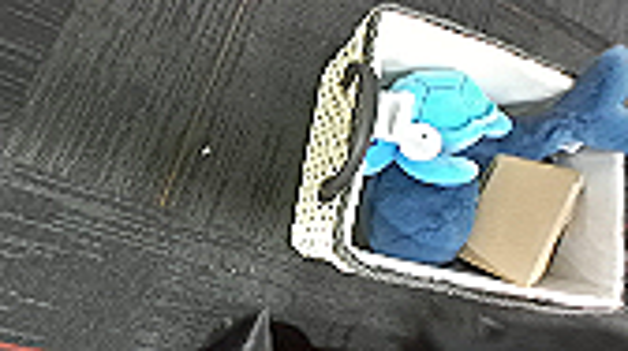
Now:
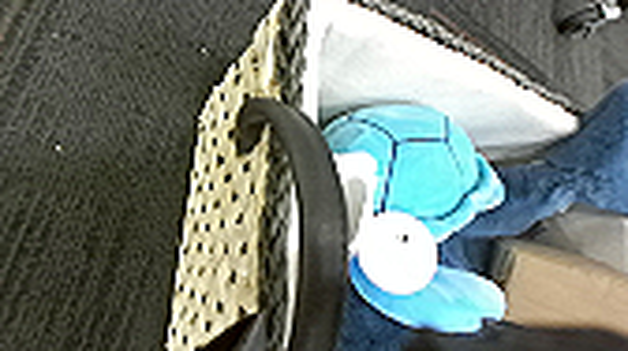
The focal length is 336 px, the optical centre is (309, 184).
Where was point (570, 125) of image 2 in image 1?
[567, 83]
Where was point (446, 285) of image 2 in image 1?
[446, 161]
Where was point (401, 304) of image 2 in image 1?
[418, 167]
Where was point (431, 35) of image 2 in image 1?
[451, 28]
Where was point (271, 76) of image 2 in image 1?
[360, 52]
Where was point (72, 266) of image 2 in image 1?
[257, 150]
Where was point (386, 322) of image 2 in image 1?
[409, 180]
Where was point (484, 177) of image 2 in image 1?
[489, 113]
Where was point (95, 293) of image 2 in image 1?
[266, 164]
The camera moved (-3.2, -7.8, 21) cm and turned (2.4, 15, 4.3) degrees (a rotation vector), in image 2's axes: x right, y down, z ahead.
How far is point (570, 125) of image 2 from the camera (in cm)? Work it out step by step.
Match in image 1: (567, 83)
Lens distortion: small
Without the rotation = (567, 83) rotated by (-2.4, -15, -4.3) degrees = (440, 98)
Shift in x = 440 - 570 = -130 px
Pixels from centre = 440 - 309 = 131 px
Depth = (focal length * move right - pixels from centre * move ahead) / shift = (336 * (-3.2) - 131 * 21) / (-130) = (-1075.2 - 2751) / (-130) = -3826.2 / (-130) = 29.4 cm
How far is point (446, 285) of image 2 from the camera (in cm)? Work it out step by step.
Match in image 1: (446, 161)
Lens distortion: small
Without the rotation = (446, 161) rotated by (-2.4, -15, -4.3) degrees = (350, 170)
Shift in y = 170 - 285 = -115 px
Pixels from centre = 170 - 184 = -14 px
Depth = (focal length * move down - pixels from centre * move ahead) / shift = (336 * (-7.8) - (-14) * 21) / (-115) = (-2620.8 - (-294)) / (-115) = -2326.8 / (-115) = 20.2 cm
